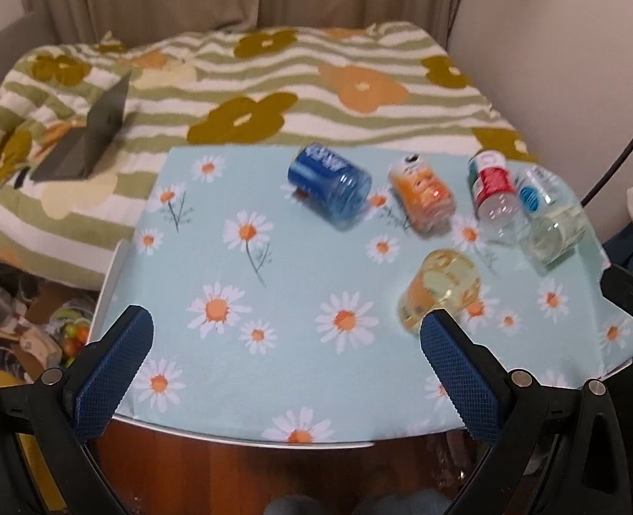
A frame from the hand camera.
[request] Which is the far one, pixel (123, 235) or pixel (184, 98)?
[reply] pixel (184, 98)
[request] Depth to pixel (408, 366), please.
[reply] 11.8 inches
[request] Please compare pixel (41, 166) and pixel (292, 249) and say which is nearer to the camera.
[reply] pixel (292, 249)
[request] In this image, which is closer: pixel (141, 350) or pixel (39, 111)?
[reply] pixel (141, 350)
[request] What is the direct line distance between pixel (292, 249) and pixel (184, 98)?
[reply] 30.4 inches
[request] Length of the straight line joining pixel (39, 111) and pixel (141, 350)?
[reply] 46.2 inches
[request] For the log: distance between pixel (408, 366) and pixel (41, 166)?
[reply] 40.6 inches
